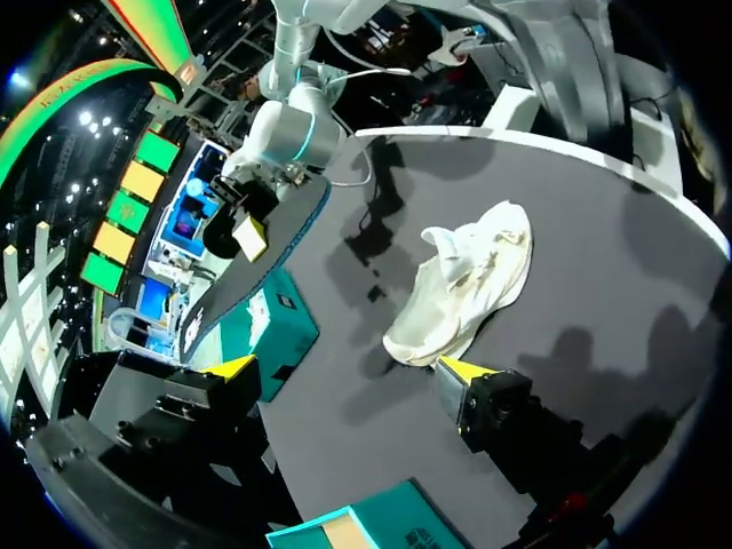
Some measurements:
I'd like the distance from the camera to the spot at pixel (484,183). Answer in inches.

16.1 inches

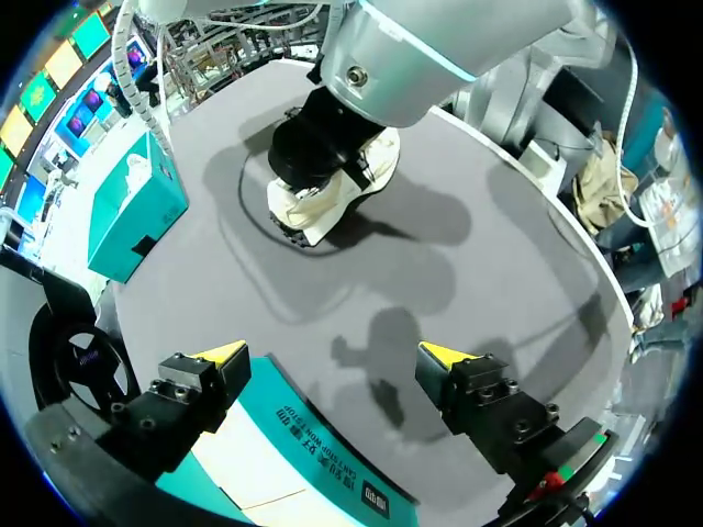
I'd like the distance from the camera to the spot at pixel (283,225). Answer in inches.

13.4 inches

